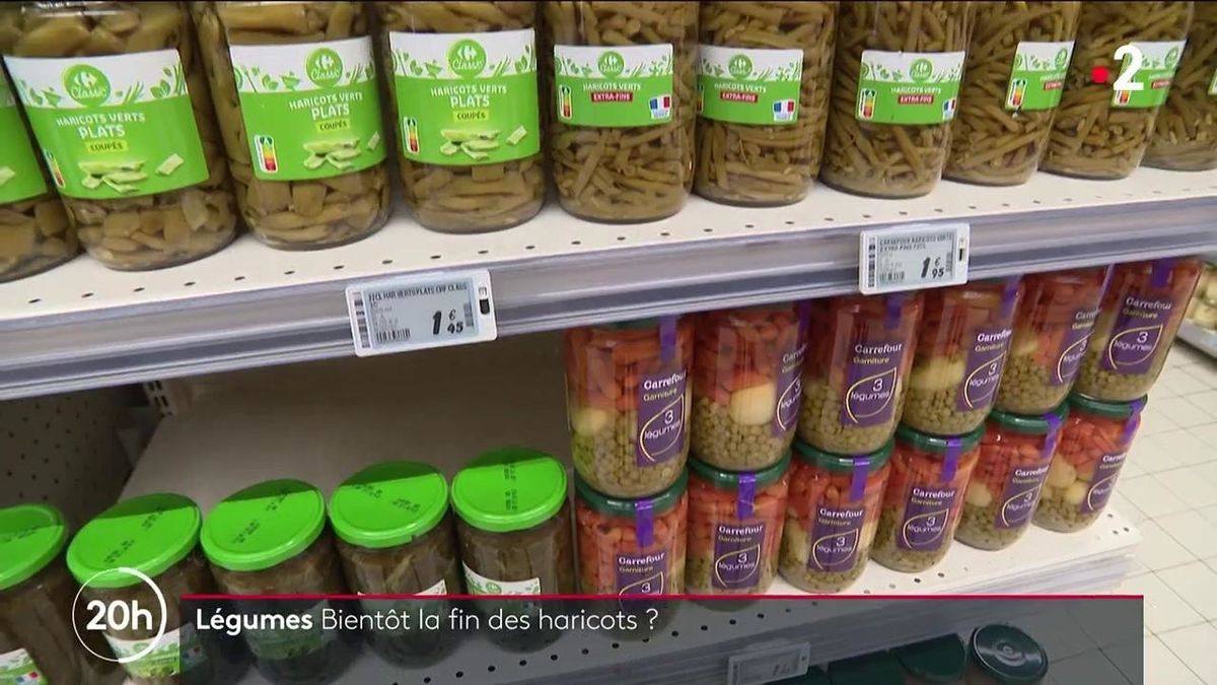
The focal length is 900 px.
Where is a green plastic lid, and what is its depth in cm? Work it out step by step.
Location: (134, 540)
Opposite edges: (68, 568), (200, 512)
Span in the image = sqrt((200 - 68)^2 + (568 - 512)^2) = 143 px
True span: about 9.0 cm
Depth = focal length * true span / span in the image = 900 * 9.0 / 143 = 56.6 cm
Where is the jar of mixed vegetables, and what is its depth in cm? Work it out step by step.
Location: (629, 404)
Opposite edges: (626, 496), (633, 322)
Span in the image = sqrt((633 - 626)^2 + (496 - 322)^2) = 174 px
True span: about 11.3 cm
Depth = focal length * true span / span in the image = 900 * 11.3 / 174 = 58.4 cm
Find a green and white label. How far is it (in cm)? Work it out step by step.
Location: (309, 108)
Opposite edges: (232, 60), (383, 153)
Span in the image = sqrt((383 - 232)^2 + (153 - 60)^2) = 177 px
True span: about 9.3 cm
Depth = focal length * true span / span in the image = 900 * 9.3 / 177 = 47.3 cm
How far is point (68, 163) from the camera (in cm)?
45.7
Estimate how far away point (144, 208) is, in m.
0.477
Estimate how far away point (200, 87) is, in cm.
48.5
